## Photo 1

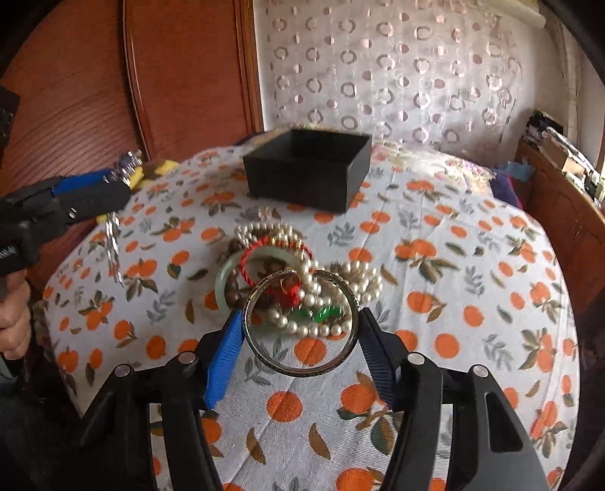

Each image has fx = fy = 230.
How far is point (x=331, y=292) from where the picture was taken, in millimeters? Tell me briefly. Depth: 166 millimetres.
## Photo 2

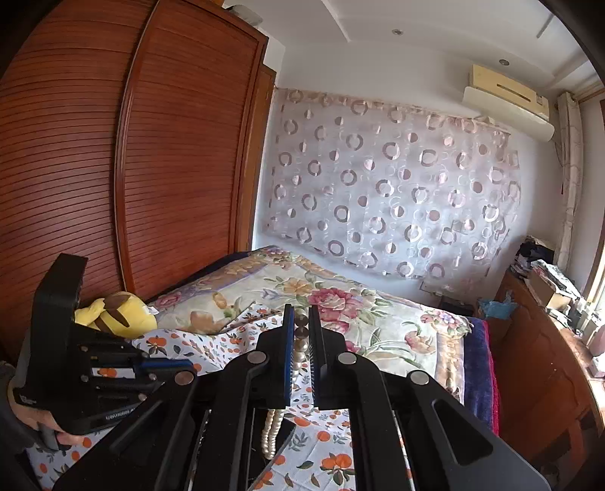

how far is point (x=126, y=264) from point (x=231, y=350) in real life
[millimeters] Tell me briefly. Looks like 556 millimetres.
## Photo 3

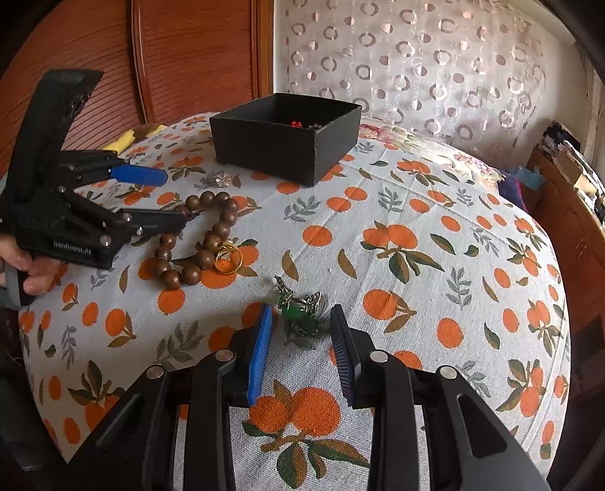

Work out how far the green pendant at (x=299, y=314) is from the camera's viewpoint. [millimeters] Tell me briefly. Roughly 126 millimetres from the viewpoint.
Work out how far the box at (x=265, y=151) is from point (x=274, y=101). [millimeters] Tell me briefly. My estimate is 136 millimetres.
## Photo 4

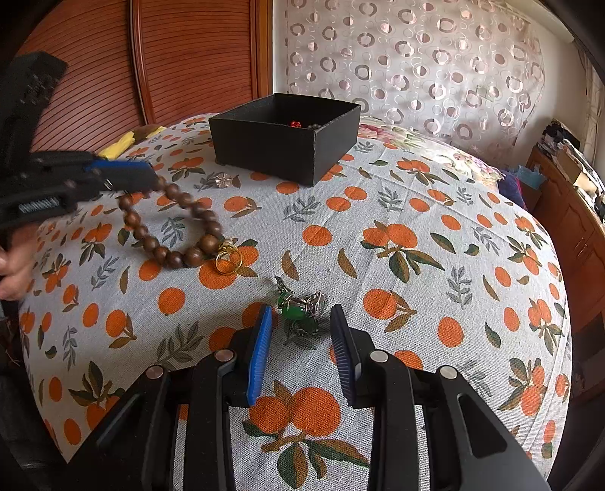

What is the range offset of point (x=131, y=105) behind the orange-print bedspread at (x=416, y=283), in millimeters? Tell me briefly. Approximately 438 millimetres.
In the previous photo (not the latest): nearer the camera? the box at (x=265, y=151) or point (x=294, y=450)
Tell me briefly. It's point (x=294, y=450).
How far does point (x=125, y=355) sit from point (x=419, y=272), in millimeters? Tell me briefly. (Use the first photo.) 264 millimetres
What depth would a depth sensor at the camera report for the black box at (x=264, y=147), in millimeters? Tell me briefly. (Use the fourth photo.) Approximately 199 millimetres.
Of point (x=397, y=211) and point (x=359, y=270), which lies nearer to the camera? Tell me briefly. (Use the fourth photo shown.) Closer: point (x=359, y=270)
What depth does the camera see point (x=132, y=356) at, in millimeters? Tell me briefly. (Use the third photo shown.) Close to 106 millimetres.
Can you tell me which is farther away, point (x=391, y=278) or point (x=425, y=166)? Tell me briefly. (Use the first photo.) Farther: point (x=425, y=166)
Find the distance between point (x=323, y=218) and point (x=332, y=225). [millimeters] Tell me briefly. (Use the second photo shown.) Best guess: 106 millimetres.
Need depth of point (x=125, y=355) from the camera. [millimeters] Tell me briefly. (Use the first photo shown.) Roughly 140 millimetres from the viewpoint.
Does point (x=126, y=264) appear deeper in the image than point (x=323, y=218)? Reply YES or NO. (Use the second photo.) NO
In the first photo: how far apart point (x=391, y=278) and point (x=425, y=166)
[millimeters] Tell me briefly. Close to 1042 millimetres.
